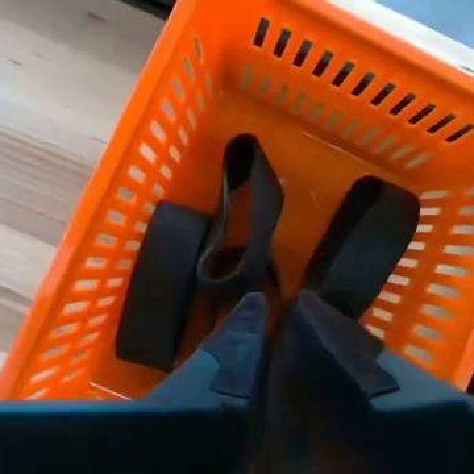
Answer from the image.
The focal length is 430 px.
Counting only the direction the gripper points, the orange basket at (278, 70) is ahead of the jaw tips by 5.6cm.
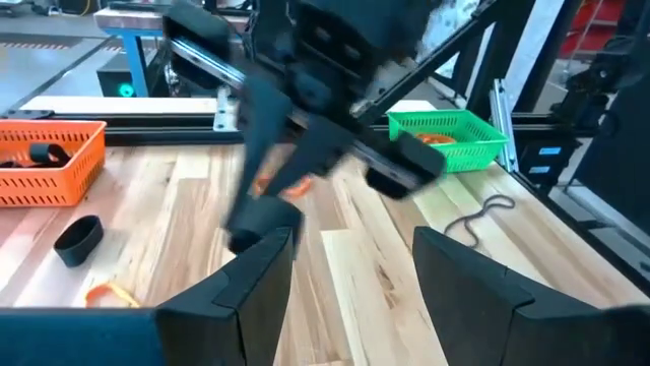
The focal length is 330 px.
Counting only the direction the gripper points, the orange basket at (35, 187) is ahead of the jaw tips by 21.9cm.
